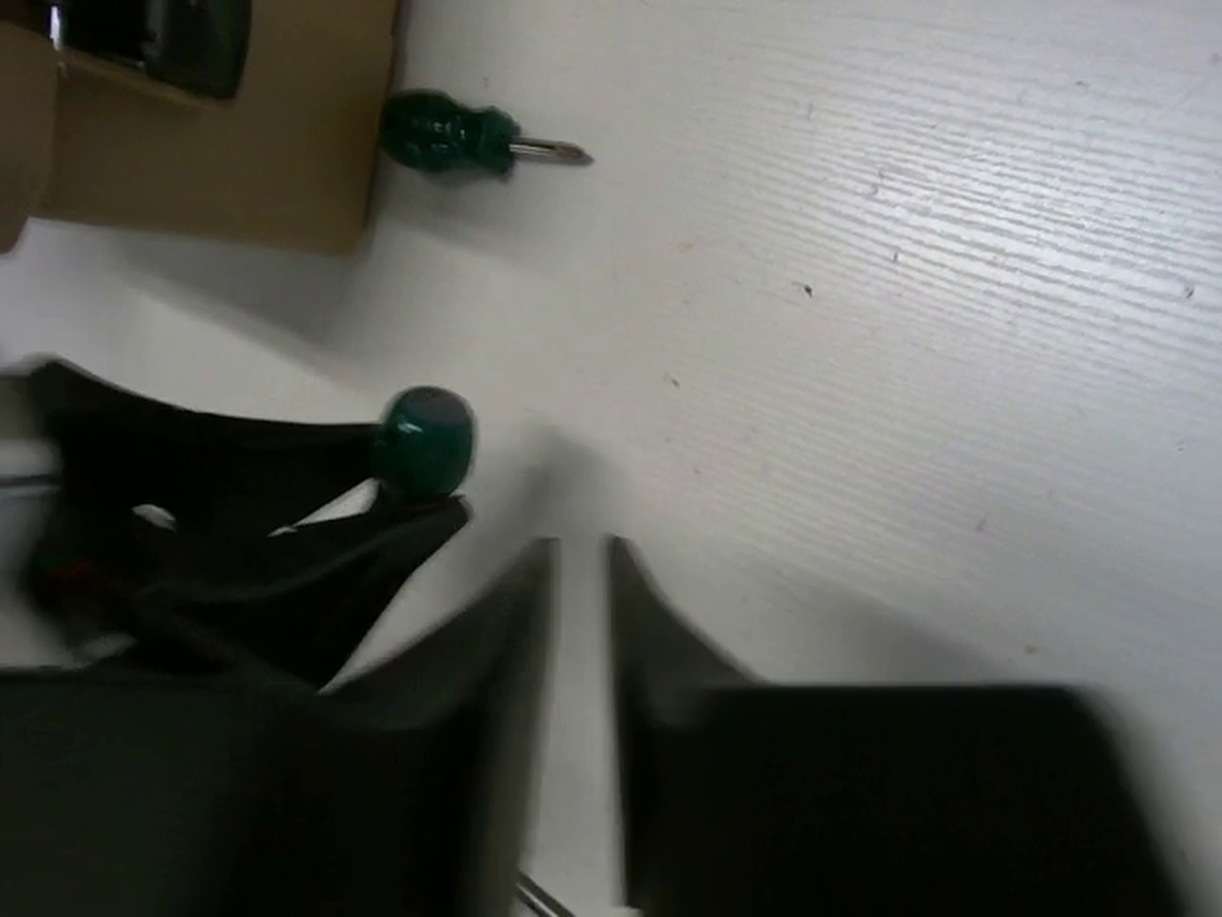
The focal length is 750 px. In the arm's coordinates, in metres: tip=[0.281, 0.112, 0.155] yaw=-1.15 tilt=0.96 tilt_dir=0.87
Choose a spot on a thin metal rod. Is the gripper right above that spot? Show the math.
Thin metal rod: at (531, 148)
Spot straight below the gripper: (803, 496)
Gap right in the image ≈ -0.117 m
Gap up in the image ≈ 0.143 m
Image right, in the arm's axes = (cos(yaw), sin(yaw)) = (cos(-1.15), sin(-1.15)) = (0.408, -0.913)
Image up, in the arm's axes = (-sin(yaw), cos(yaw)) = (0.913, 0.408)
Move = gap right × image right + gap up × image up = -0.117 × (0.408, -0.913) + 0.143 × (0.913, 0.408) = (0.083, 0.165) m
New position = tip + move = (0.281, 0.112) + (0.083, 0.165) = (0.364, 0.277) m
Length of the move = √(0.083² + 0.165²) = 0.185 m
Lined up (within 0.02 m)? 0.185 ≥ 0.02, so no
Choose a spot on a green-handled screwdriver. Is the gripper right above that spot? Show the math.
Green-handled screwdriver: at (430, 132)
Spot straight below the gripper: (803, 496)
Gap right in the image ≈ -0.154 m
Gap up in the image ≈ 0.149 m
Image right, in the arm's axes = (cos(yaw), sin(yaw)) = (cos(-1.15), sin(-1.15)) = (0.408, -0.913)
Image up, in the arm's axes = (-sin(yaw), cos(yaw)) = (0.913, 0.408)
Move = gap right × image right + gap up × image up = -0.154 × (0.408, -0.913) + 0.149 × (0.913, 0.408) = (0.073, 0.201) m
New position = tip + move = (0.281, 0.112) + (0.073, 0.201) = (0.354, 0.313) m
Length of the move = √(0.073² + 0.201²) = 0.214 m
Lined up (within 0.02 m)? 0.214 ≥ 0.02, so no
